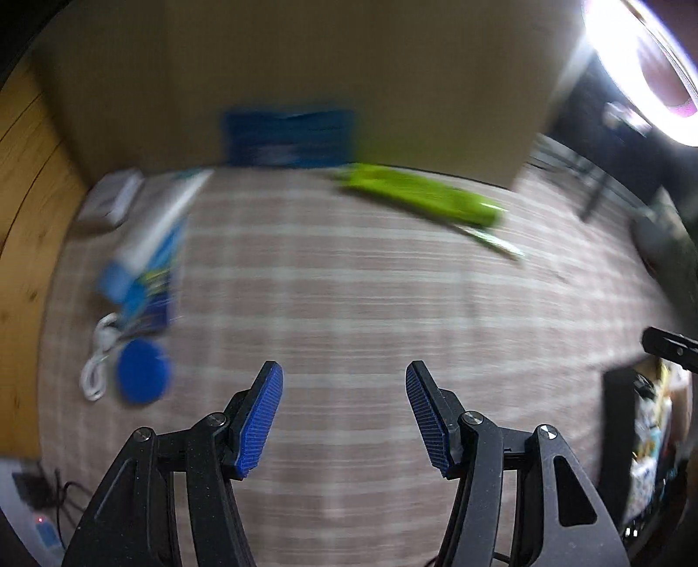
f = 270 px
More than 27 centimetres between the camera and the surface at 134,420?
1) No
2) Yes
1
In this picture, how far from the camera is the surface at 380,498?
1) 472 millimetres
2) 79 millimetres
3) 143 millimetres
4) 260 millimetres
3
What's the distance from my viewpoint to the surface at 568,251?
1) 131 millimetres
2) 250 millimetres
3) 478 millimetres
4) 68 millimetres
2
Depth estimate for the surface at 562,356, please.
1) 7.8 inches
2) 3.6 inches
1
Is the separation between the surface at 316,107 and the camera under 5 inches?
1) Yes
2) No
2
